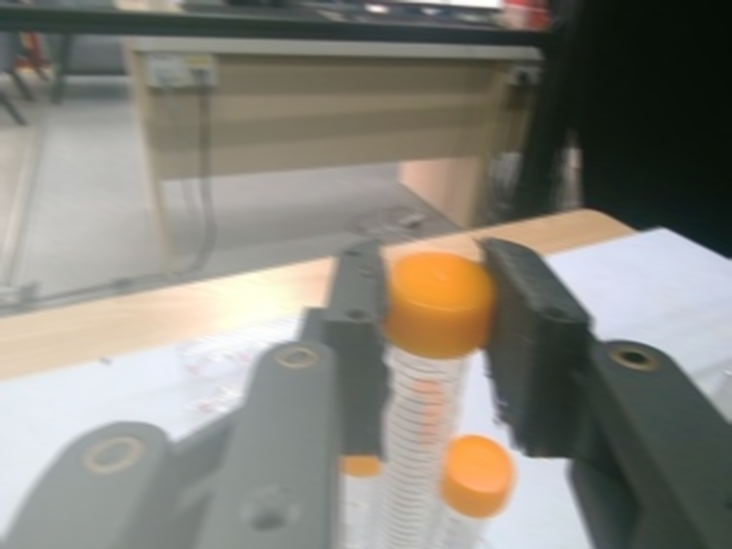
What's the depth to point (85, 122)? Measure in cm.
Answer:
approx. 289 centimeters
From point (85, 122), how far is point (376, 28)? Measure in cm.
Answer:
approx. 236 centimeters
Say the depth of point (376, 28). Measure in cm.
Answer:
approx. 122 centimeters
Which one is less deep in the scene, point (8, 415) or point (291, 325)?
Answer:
point (8, 415)
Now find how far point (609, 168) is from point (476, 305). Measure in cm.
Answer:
approx. 144 centimeters
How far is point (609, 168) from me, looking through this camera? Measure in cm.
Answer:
approx. 134 centimeters
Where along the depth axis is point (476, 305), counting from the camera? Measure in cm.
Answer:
approx. 10 centimeters
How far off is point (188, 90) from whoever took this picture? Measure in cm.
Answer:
approx. 132 centimeters
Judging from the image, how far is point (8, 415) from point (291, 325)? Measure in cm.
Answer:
approx. 18 centimeters
